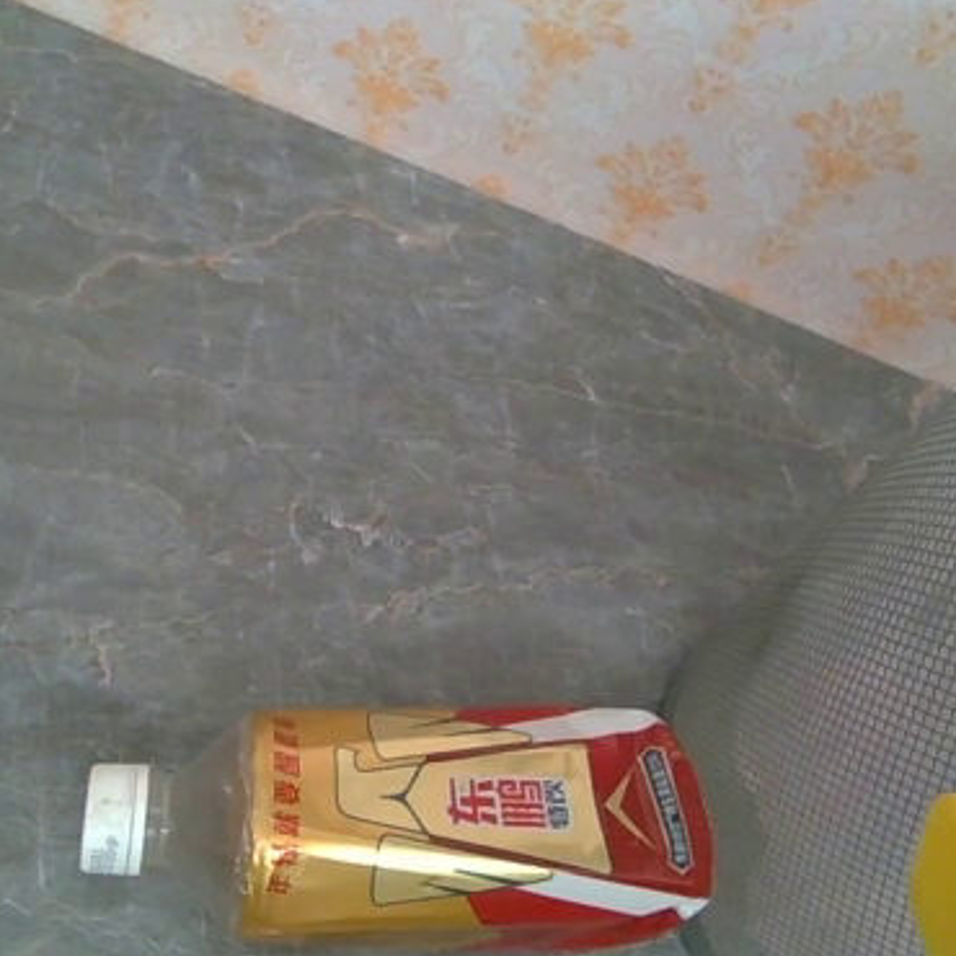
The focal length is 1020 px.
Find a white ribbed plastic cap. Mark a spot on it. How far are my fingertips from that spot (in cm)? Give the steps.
Where the fingertips would meet: pixel (408, 841), depth ≈ 9.4 cm
White ribbed plastic cap: pixel (117, 786), depth ≈ 28.3 cm
Ahead = object depth − fingertip depth = 28.3 − 9.4 = 18.9 cm
Right of the fingertips ≈ -7.9 cm
Down from the fingertips ≈ 5.5 cm
Total distance = √(ahead² + right² + down²) = √(18.9² + (-7.9)² + 5.5²) = 21.2 cm
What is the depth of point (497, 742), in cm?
30.4
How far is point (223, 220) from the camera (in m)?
0.47
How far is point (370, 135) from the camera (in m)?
0.52
